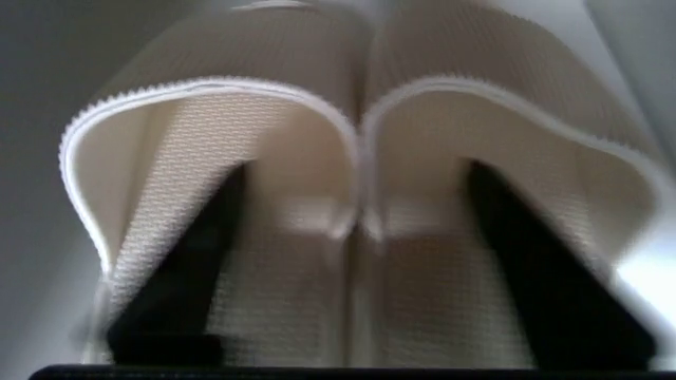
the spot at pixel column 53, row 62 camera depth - 230mm
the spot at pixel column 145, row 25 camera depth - 225mm
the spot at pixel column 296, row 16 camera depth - 201mm
